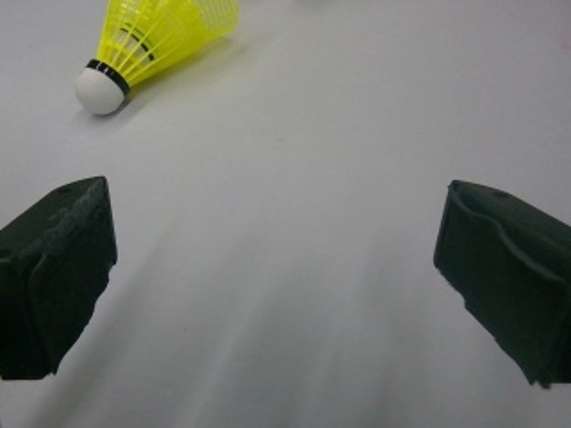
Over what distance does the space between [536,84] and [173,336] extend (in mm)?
206

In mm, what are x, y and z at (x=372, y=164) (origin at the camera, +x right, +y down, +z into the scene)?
(38, -22, 176)

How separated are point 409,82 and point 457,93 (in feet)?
0.080

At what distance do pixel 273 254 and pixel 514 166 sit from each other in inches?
4.21

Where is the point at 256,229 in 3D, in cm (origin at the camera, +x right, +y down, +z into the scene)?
(-1.2, 0.6, 15.8)

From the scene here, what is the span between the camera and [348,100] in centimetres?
20.7

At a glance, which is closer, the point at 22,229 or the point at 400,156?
the point at 22,229

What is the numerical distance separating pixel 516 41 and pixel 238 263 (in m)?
0.204

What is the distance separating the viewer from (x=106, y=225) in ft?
0.304

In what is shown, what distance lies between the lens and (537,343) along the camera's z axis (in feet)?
0.241

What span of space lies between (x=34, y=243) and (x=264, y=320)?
8.3 centimetres

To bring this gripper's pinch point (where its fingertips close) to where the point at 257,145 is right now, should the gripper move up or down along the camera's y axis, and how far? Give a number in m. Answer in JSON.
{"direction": "up", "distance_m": 0.029}

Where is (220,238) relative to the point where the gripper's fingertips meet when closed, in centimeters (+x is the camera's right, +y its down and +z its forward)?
(-2.1, 1.4, 4.8)

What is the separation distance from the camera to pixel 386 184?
16.8 cm

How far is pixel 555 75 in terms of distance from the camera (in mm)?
206

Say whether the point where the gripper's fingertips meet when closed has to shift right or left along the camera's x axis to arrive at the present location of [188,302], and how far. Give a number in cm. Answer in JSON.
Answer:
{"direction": "left", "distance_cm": 3.0}

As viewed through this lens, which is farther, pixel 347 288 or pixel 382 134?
pixel 382 134

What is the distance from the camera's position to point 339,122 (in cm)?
19.7

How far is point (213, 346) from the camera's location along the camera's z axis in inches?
5.02

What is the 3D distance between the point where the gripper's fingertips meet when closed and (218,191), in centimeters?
6.9

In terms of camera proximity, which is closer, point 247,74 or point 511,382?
point 511,382

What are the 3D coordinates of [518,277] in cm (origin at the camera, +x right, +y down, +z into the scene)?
(4.3, 1.2, 7.6)

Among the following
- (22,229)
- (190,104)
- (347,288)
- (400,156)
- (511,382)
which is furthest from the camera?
(190,104)

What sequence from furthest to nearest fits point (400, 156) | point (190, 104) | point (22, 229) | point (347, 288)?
point (190, 104) > point (400, 156) > point (347, 288) > point (22, 229)

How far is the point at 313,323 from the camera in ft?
0.430

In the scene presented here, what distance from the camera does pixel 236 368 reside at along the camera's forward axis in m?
0.123

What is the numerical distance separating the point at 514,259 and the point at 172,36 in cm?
21.1
